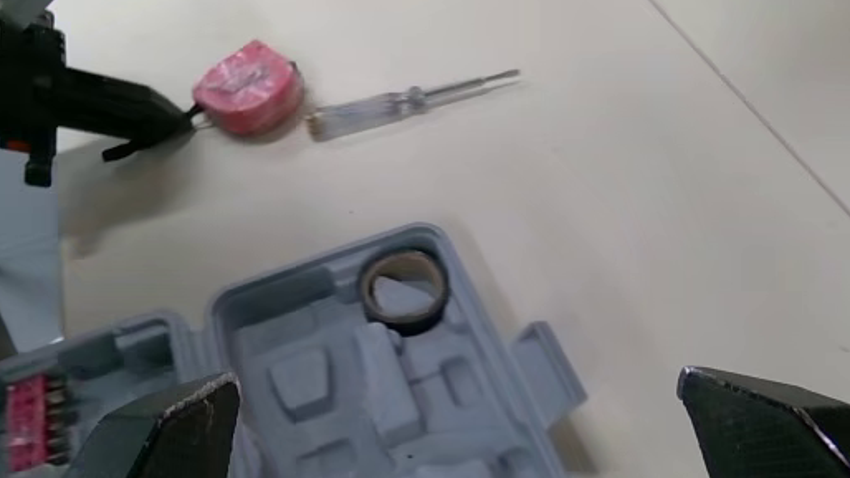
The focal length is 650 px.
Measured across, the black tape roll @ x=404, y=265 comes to 4.2 cm.
